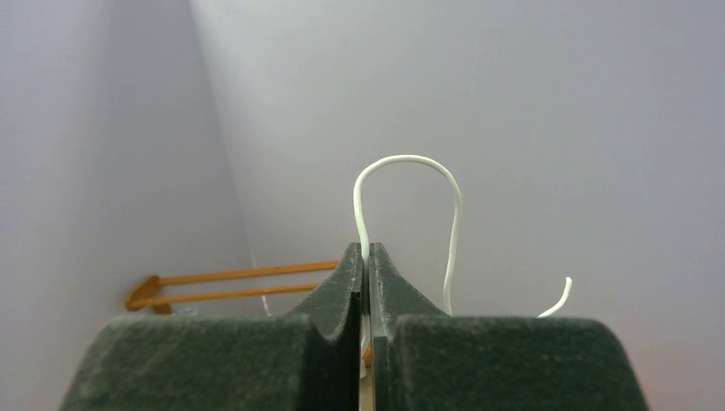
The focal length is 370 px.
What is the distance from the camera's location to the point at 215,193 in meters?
0.938

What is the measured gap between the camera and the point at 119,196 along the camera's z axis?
74.1cm

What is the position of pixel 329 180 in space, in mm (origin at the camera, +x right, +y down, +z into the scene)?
(-85, -67, 797)

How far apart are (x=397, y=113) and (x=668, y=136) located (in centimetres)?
39.7

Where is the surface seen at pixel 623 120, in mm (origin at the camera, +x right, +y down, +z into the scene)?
(349, -125, 504)

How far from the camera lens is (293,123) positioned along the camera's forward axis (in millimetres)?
791

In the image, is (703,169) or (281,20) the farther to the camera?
(281,20)

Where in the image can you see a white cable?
[409, 158]

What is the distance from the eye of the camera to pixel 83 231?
2.270 feet

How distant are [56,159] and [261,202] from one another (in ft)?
1.346

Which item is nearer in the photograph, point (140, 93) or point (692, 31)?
point (692, 31)

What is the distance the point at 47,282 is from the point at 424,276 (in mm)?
695

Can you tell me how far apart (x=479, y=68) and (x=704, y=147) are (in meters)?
0.313

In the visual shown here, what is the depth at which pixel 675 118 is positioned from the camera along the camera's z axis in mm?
478

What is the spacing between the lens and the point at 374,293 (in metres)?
0.094

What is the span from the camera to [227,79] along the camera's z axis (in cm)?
84.6

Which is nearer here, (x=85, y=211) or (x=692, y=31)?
(x=692, y=31)

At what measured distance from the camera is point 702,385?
58.2 cm
